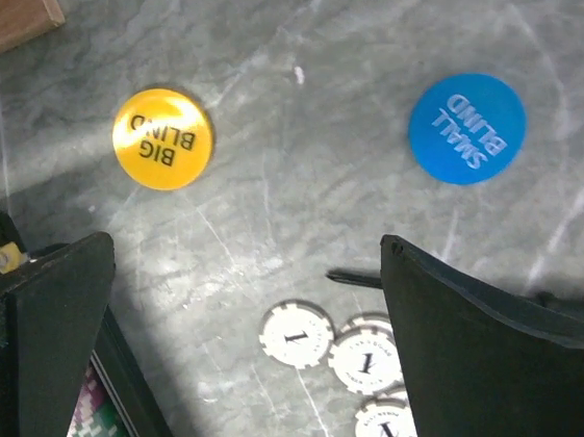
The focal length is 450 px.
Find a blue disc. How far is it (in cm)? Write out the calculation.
Location: (466, 130)
Opposite edges: (411, 142), (524, 114)
Apparent size = √((524 − 411)² + (142 − 114)²) = 116 px
True size ≈ 5.0 cm
Depth = focal length × true size ÷ apparent size = 450 × 5.0 ÷ 116 = 19.4 cm
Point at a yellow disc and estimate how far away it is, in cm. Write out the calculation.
Location: (163, 135)
Opposite edges: (116, 117), (206, 162)
Apparent size = √((206 − 116)² + (162 − 117)²) = 101 px
True size ≈ 5.0 cm
Depth = focal length × true size ÷ apparent size = 450 × 5.0 ÷ 101 = 22.3 cm
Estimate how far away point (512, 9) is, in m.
0.192
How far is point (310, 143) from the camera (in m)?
0.218
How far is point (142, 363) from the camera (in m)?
0.263
